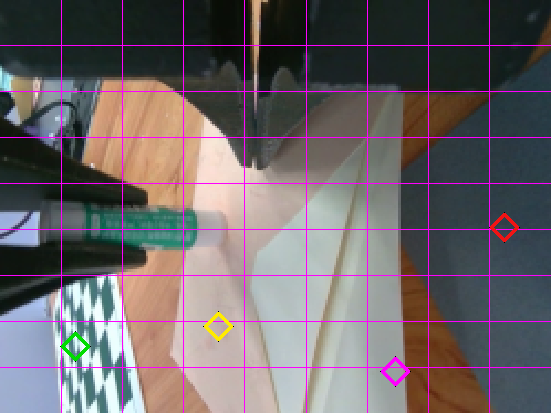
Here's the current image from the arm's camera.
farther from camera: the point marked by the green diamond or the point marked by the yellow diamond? the point marked by the green diamond
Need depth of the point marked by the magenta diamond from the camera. about 11 cm
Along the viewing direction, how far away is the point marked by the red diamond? about 9 cm
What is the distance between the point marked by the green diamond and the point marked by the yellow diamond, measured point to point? about 36 cm
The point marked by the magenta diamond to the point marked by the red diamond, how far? about 5 cm
